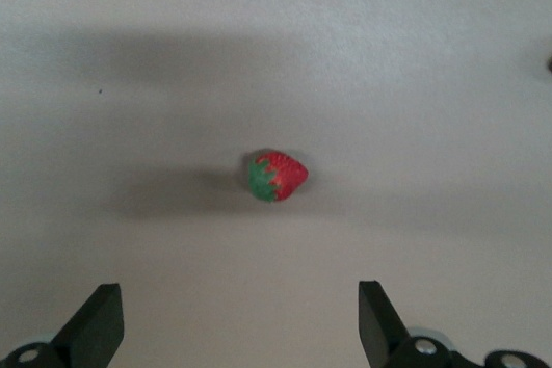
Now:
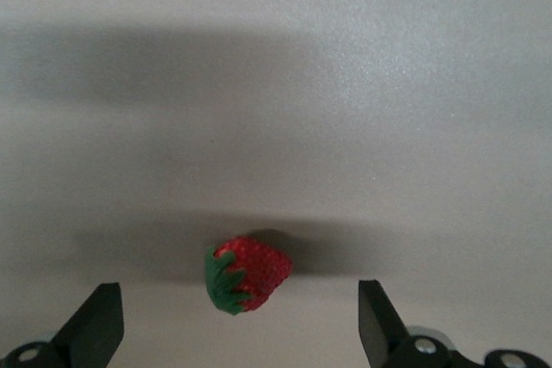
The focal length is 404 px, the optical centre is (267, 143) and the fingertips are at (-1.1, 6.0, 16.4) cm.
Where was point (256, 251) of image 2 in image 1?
[284, 160]
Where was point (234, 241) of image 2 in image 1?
[268, 155]
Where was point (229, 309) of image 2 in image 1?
[266, 197]
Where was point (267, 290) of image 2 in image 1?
[293, 185]
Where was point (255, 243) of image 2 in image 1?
[283, 155]
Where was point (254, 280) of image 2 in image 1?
[283, 178]
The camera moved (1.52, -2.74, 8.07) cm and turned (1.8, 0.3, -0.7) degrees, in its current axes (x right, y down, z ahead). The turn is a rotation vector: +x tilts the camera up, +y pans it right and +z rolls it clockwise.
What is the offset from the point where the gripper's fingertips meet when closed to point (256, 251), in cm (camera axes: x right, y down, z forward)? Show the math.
Same point in image 1: (284, 160)
Lens distortion: small
Without the rotation = (284, 160) rotated by (-1.8, -0.3, 0.7) degrees = (282, 173)
Shift in y = 173 − 251 = -78 px
Pixels from centre = 173 − 143 = 30 px
Depth = (focal length × move down − pixels from centre × move ahead) / shift = (404 × (-2.74) − 30 × 8.07) / (-78) = (-1106.96 − 242.1) / (-78) = -1349.06 / (-78) = 17.3 cm
Right of the camera = (x − centre x) × depth / focal length = (256 − 267) × 17.3 / 404 = -0.5 cm
Down from the camera = (y − centre y) × depth / focal length = (251 − 143) × 17.3 / 404 = 4.6 cm
Offset = (right, down, depth) − fingertips = (-0.5, 4.6, 17.3) − (-1.1, 6.0, 16.4) = (0.6, -1.4, 0.9) cm
If I closed now, would that point be between the fingertips? maybe
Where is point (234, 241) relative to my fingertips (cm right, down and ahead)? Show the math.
Same point in image 1: (268, 155)
Lens distortion: small
Without the rotation = (268, 155) rotated by (-1.8, -0.3, 0.7) degrees = (266, 168)
Shift in y = 168 − 241 = -73 px
Pixels from centre = 168 − 143 = 25 px
Depth = (focal length × move down − pixels from centre × move ahead) / shift = (404 × (-2.74) − 25 × 8.07) / (-73) = (-1106.96 − 201.75) / (-73) = -1308.71 / (-73) = 17.9 cm
Right of the camera = (x − centre x) × depth / focal length = (234 − 267) × 17.9 / 404 = -1.5 cm
Down from the camera = (y − centre y) × depth / focal length = (241 − 143) × 17.9 / 404 = 4.3 cm
Offset = (right, down, depth) − fingertips = (-1.5, 4.3, 17.9) − (-1.1, 6.0, 16.4) = (-0.4, -1.7, 1.5) cm
If I closed now, would that point be between the fingertips? no
